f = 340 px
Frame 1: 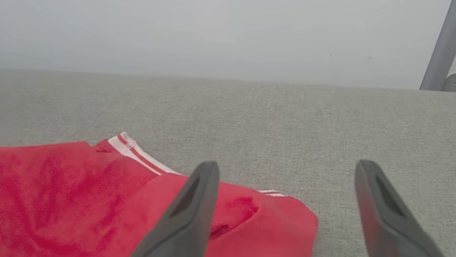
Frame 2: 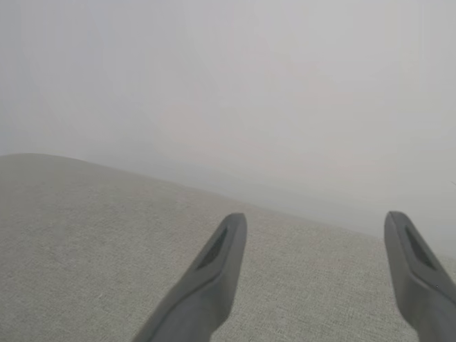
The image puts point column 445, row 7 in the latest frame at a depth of 35 centimeters.
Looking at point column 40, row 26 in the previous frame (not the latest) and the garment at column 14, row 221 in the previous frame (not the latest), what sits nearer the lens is the garment at column 14, row 221 in the previous frame (not the latest).
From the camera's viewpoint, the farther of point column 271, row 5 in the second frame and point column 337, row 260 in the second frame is point column 271, row 5 in the second frame.
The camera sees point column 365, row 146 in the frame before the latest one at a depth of 33 centimeters.
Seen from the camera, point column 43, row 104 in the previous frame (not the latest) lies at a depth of 42 centimeters.
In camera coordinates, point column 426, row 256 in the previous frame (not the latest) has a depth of 7 centimeters.
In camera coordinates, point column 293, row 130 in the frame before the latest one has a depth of 35 centimeters.
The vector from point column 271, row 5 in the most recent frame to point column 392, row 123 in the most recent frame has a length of 23 centimeters.
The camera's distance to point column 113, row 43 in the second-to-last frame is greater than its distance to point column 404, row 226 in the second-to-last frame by 54 centimeters.
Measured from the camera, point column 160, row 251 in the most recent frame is 37 centimeters away.
